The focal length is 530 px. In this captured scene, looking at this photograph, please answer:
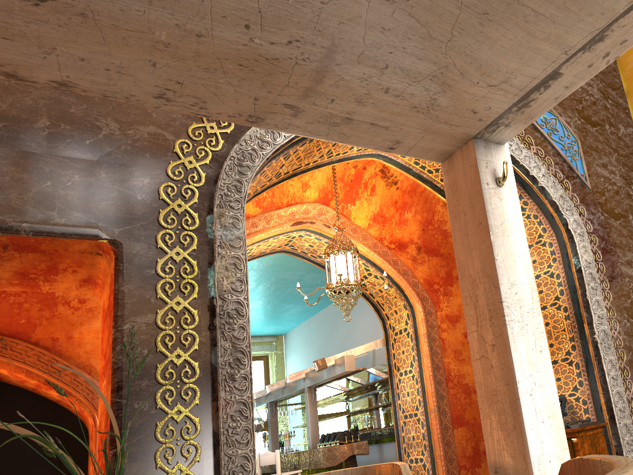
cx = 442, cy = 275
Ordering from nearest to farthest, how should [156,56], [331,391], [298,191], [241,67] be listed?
[156,56] → [241,67] → [298,191] → [331,391]

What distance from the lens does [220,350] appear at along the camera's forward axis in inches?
134

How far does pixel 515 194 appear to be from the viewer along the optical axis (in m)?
2.36

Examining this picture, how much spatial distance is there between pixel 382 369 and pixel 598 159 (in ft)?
18.8

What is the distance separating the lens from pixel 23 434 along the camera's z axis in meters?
1.16

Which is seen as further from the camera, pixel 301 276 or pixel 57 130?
pixel 301 276

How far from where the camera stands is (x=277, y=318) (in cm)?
1299

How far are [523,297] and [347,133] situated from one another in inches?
38.9

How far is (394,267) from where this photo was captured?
8400 mm

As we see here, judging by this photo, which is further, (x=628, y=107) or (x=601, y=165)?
(x=628, y=107)

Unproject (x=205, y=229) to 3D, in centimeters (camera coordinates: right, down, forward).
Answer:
(-166, -32, 366)

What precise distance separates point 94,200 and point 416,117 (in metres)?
2.43

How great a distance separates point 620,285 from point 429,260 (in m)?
3.52

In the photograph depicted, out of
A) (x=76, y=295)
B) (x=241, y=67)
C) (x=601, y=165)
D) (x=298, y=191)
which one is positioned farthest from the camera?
(x=298, y=191)

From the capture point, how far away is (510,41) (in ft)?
5.81

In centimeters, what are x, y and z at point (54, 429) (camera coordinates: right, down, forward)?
(-442, 176, 602)

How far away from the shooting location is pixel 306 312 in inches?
507

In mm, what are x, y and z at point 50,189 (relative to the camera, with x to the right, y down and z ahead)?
(-2397, -521, 3204)

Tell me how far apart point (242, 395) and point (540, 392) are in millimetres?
2132

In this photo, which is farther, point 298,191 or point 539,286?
point 298,191

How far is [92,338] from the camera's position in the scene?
229 inches

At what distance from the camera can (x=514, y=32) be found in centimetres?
173

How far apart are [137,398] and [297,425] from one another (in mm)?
11437
